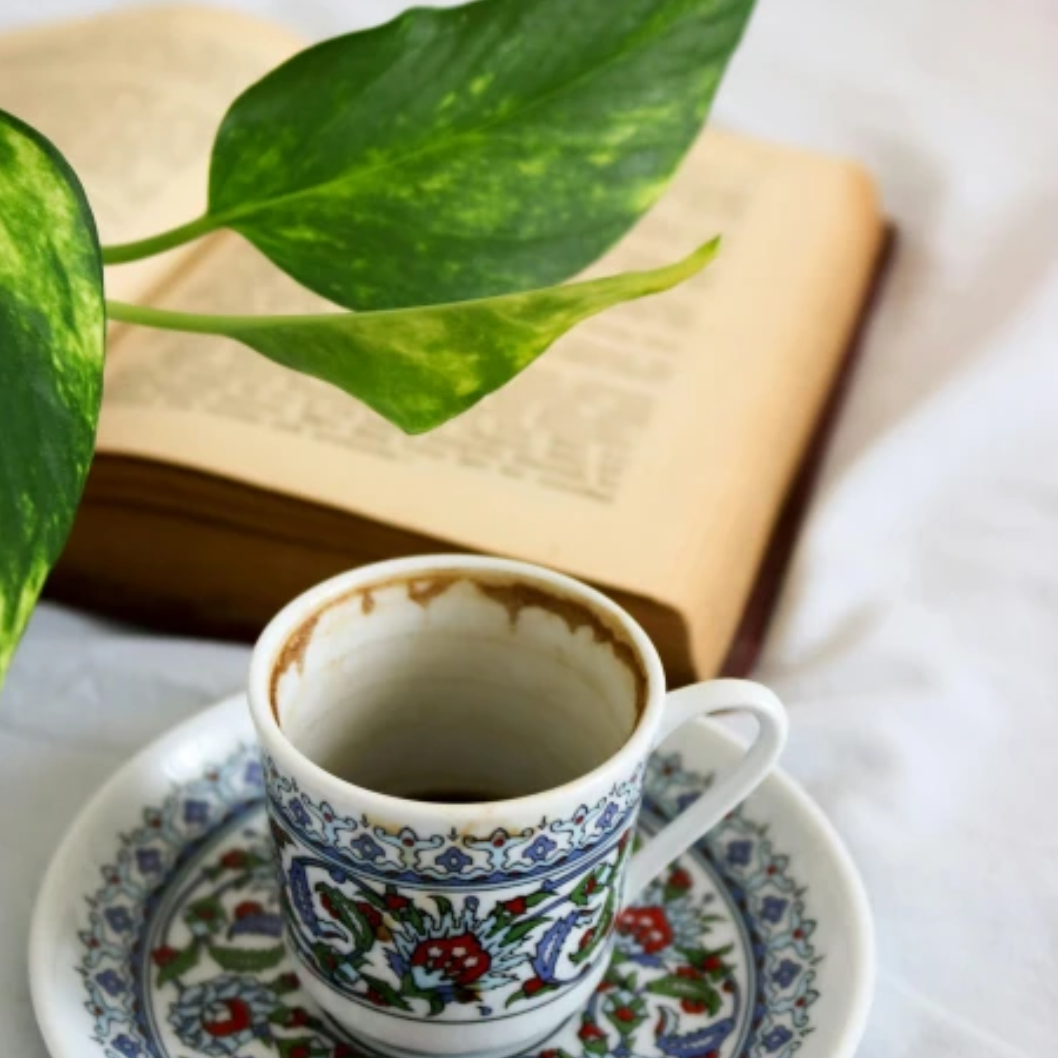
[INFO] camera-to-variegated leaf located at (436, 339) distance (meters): 0.356
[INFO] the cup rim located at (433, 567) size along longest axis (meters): 0.061
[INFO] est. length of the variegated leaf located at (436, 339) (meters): 0.078
